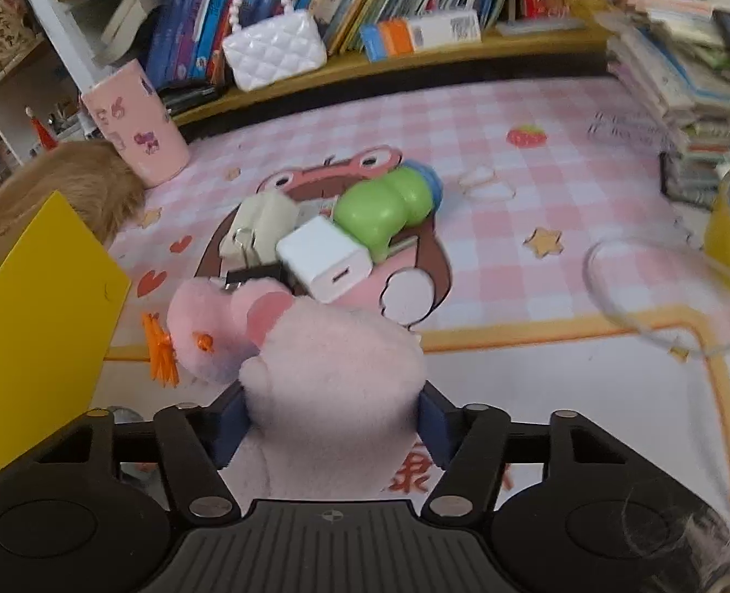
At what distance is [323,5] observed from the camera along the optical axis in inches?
17.33

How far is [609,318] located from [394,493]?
0.487 ft

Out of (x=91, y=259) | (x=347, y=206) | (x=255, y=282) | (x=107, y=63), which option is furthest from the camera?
(x=107, y=63)

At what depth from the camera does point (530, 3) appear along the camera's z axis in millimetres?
399

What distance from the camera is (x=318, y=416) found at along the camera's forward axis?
0.116 meters

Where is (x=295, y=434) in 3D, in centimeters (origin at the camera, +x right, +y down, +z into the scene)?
(-2.0, 4.1, 11.6)

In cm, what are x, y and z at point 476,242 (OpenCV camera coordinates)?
(7.5, -3.6, 26.3)

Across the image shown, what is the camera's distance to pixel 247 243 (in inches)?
10.21

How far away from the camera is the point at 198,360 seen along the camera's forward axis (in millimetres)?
204

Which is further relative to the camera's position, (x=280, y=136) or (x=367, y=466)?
(x=280, y=136)

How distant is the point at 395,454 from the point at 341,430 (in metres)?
0.021

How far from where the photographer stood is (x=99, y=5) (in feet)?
1.401

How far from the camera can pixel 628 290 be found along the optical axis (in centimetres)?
20.7

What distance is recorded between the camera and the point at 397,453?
124 mm

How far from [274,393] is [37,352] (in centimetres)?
21.6

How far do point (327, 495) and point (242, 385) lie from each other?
0.045 meters

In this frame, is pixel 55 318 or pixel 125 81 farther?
pixel 125 81

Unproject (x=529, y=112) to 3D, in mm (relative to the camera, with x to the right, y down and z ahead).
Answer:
(169, -181, 357)

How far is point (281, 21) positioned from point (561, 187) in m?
0.394

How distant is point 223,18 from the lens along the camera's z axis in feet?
1.524

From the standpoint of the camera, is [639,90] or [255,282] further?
[639,90]

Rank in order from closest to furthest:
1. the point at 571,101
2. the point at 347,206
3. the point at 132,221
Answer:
the point at 347,206 < the point at 571,101 < the point at 132,221

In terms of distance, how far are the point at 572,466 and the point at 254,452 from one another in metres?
0.093
